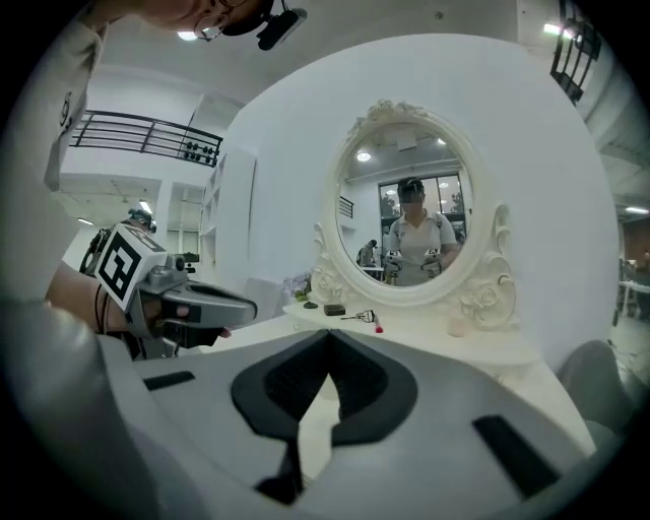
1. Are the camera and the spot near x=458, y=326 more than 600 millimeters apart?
No
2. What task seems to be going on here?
Someone seems to be using hand-held grippers to handle the small items on a white table.
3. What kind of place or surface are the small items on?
A white dressing table indoors
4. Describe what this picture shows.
A wide-angle view from a gripper shows its black fingertips in front of a white dressing table with an ornate mirror, in which a person wearing a head-mounted device is reflected.
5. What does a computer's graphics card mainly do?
It renders images for the display
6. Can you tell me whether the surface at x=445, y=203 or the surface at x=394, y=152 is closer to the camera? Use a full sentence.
Between the surface at x=445, y=203 and the surface at x=394, y=152, the one that comes first in depth is the surface at x=445, y=203.
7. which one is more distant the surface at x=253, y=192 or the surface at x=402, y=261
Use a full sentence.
Depth comparison of the surface at x=253, y=192 and the surface at x=402, y=261: the farther is the surface at x=253, y=192.
